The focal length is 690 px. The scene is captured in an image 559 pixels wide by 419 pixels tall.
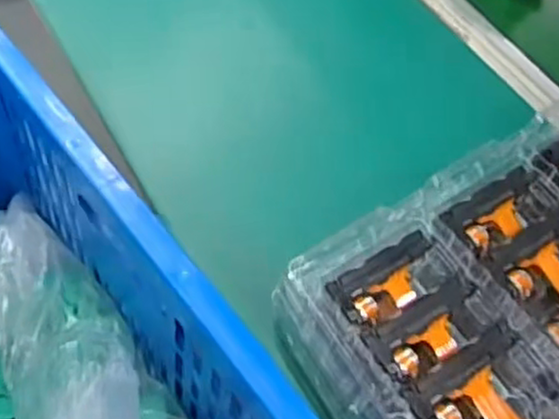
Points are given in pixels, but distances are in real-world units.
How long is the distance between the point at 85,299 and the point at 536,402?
366 mm

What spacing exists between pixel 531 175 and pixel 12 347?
0.407 meters

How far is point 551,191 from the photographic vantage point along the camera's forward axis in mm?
436

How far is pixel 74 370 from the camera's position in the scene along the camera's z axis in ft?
1.696

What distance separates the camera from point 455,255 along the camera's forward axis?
41.1cm

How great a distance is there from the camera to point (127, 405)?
487mm

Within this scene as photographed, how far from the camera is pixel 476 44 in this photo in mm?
607

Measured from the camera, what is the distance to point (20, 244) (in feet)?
1.916

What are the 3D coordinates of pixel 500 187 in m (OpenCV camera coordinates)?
(0.134, -0.014, 0.433)

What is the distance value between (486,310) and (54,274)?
364 mm

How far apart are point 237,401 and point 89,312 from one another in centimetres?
14.3

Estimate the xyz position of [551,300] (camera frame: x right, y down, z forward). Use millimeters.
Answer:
(157, 51, 421)

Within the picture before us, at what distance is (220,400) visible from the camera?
0.580m

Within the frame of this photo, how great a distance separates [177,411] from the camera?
0.592 m

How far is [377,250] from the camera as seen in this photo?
41.6 cm

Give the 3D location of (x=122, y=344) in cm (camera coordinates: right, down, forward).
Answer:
(-12.0, 10.1, 53.4)
